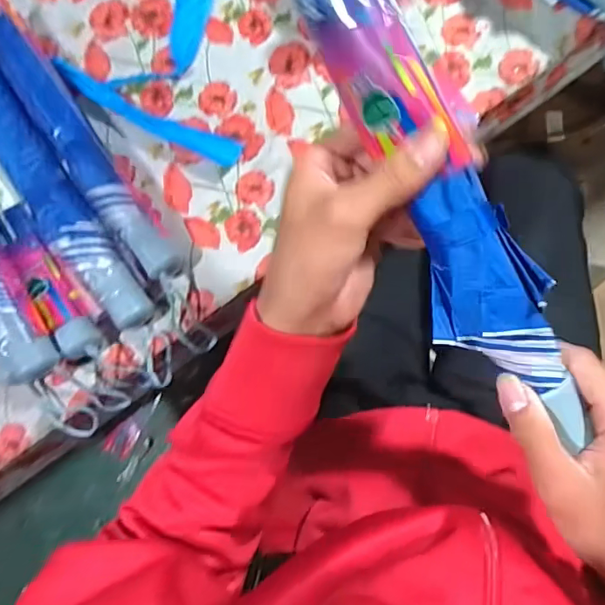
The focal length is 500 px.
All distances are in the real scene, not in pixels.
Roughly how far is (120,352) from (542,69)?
50.6 centimetres

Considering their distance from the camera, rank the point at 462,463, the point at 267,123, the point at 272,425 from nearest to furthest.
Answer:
the point at 272,425 → the point at 462,463 → the point at 267,123

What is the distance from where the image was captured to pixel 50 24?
57.4cm

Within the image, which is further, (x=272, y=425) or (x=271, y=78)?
(x=271, y=78)

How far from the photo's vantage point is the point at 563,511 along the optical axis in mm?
263

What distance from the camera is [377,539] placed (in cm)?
30.7

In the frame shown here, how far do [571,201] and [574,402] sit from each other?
11.96 inches

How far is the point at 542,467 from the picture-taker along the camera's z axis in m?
0.268

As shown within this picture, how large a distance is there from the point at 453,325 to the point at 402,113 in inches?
4.76

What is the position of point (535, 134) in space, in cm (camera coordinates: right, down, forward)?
(57.7, -41.6, 111.9)

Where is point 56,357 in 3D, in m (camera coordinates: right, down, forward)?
(-0.226, 0.047, 0.515)

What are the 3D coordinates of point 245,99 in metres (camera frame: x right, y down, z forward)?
(-0.055, -0.215, 0.514)

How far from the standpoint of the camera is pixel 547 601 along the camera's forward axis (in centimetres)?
24.5

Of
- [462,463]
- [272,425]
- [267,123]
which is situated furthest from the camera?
[267,123]

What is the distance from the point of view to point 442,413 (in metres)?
0.454

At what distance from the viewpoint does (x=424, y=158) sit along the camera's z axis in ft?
0.786

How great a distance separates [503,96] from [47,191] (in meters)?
0.458

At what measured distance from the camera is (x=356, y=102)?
25.6 centimetres

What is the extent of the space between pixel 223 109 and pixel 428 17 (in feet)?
0.767

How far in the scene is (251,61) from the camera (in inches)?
20.25

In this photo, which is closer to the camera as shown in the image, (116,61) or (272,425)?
(272,425)

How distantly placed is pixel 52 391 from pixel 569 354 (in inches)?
18.89
